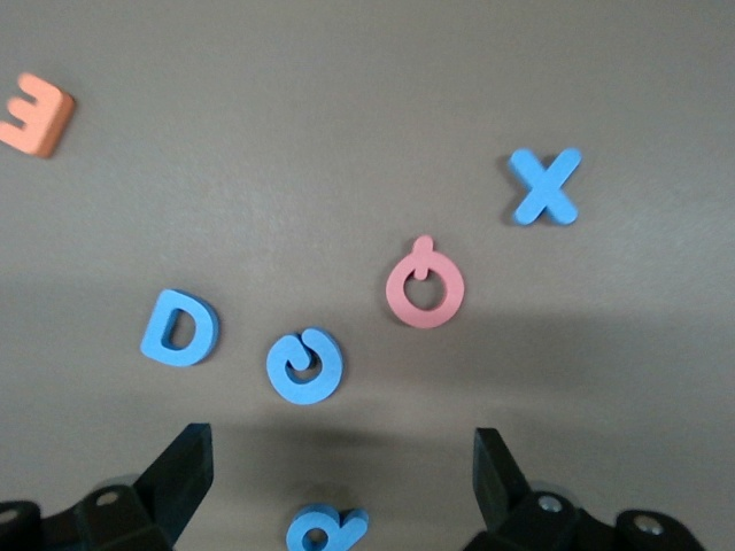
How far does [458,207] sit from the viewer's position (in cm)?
19.6

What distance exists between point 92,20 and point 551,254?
23.1 centimetres

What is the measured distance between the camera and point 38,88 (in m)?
0.191

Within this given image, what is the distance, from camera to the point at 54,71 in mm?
199

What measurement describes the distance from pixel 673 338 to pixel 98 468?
0.264 metres

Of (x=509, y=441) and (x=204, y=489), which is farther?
(x=509, y=441)

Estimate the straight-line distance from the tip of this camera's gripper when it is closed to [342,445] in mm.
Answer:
36

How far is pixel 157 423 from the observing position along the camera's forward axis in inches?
7.84

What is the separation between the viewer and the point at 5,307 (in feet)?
0.656

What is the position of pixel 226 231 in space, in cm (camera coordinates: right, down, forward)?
(-6.4, -2.2, 19.8)

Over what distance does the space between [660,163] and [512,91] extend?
0.073m

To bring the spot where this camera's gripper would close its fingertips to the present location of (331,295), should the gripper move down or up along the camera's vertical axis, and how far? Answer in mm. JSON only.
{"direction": "up", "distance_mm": 56}

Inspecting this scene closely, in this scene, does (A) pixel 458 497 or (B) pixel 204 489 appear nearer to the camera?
(B) pixel 204 489

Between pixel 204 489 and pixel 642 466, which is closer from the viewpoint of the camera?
pixel 204 489

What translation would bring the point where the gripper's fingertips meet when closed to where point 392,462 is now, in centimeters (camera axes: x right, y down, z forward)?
(2.0, 1.9, 3.3)

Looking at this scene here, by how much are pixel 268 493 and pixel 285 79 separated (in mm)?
185

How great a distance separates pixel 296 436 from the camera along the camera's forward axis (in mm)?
198

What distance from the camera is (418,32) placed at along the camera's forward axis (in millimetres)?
196

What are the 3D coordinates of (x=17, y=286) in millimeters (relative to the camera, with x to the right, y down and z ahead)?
(-160, 3, 200)

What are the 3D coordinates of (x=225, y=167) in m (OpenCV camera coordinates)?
(-0.065, -0.051, 0.198)

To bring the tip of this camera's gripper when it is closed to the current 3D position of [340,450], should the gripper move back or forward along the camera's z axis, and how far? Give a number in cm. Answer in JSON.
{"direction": "forward", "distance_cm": 3.4}

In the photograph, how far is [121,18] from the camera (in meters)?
0.198

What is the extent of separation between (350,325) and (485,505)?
0.091 metres

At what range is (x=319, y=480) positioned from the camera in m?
0.198
